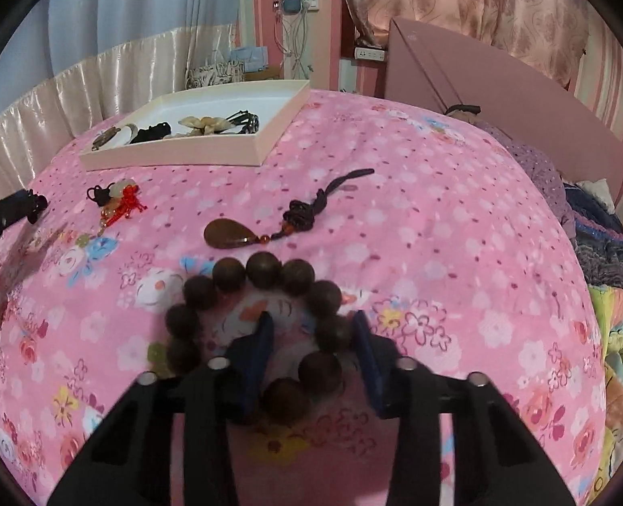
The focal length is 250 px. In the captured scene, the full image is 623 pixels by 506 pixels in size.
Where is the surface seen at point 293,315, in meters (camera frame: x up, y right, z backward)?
(-0.032, -0.009, -0.122)

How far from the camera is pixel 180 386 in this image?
6.6 centimetres

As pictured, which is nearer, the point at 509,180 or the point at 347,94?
the point at 509,180

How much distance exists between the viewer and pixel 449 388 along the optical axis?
64mm

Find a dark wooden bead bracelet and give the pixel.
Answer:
(264, 270)

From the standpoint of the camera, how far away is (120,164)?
0.240 meters

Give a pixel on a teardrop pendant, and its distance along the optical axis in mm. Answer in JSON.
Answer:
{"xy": [230, 233], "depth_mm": 157}

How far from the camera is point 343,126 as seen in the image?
0.265 meters

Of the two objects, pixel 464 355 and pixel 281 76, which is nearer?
pixel 464 355

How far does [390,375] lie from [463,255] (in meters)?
0.113

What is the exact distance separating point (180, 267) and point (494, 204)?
26.3cm

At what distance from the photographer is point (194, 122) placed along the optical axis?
239 millimetres

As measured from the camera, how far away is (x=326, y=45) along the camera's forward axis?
2.953 feet

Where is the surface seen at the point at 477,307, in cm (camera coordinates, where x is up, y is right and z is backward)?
(-3.2, 9.8, -12.0)

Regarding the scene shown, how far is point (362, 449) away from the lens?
0.254ft

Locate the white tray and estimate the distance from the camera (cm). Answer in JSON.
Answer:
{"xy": [213, 153], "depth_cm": 21.5}

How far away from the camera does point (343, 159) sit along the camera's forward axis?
0.219 m

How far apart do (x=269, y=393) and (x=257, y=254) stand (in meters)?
0.071

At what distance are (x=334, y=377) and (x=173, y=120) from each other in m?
0.446

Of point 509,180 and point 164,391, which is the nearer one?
point 164,391
